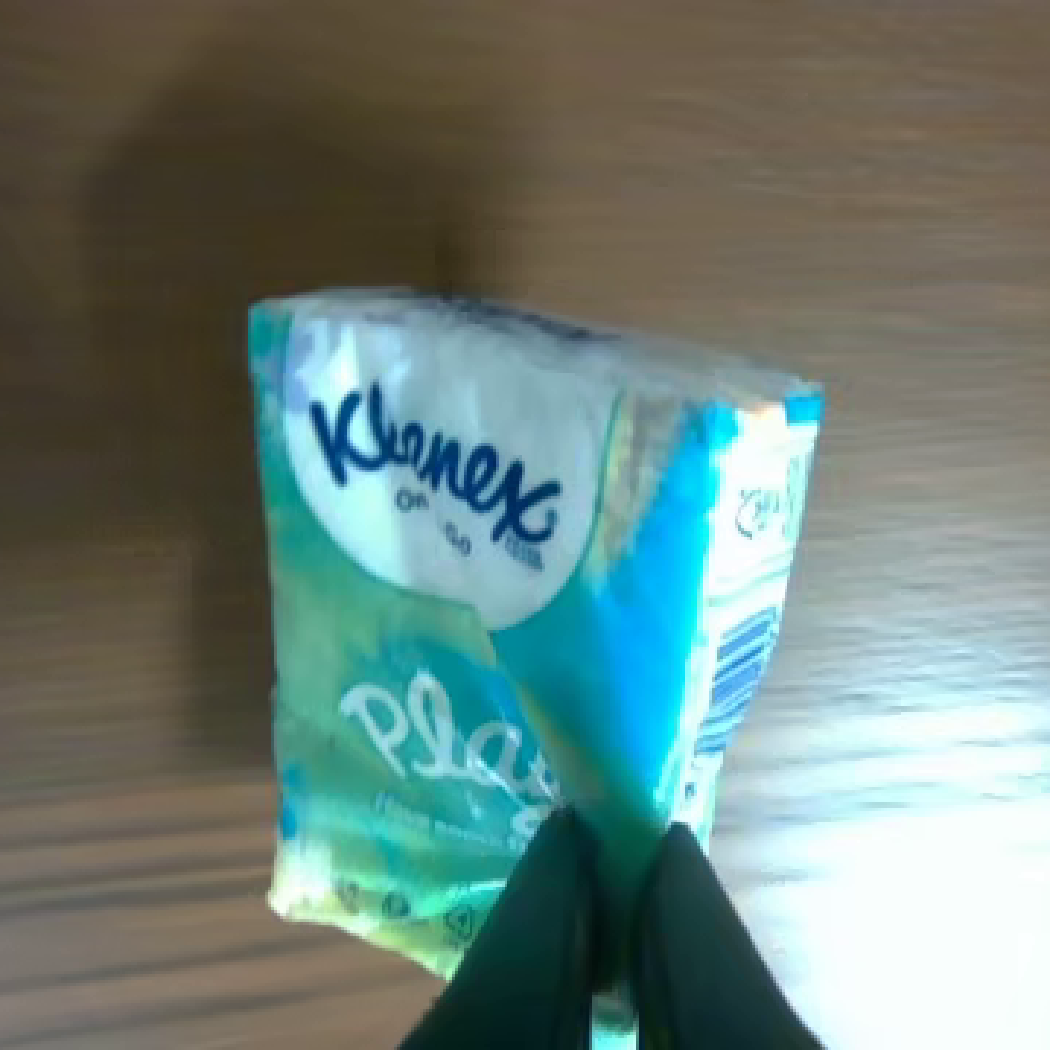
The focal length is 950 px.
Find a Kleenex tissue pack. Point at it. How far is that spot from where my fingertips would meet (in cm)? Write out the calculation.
Where the fingertips would meet: at (610, 869), depth: about 9.5 cm
Kleenex tissue pack: at (520, 643), depth: about 8.5 cm
Forward = object depth - fingertip depth = 8.5 - 9.5 = -1.0 cm
Right of the fingertips: about -0.8 cm
Down from the fingertips: about -2.4 cm
Distance = sqrt(forward^2 + right^2 + down^2) = sqrt((-1.0)^2 + (-0.8)^2 + (-2.4)^2) = 2.7 cm
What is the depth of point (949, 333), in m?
0.14
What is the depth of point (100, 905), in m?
0.13
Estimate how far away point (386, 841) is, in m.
0.10
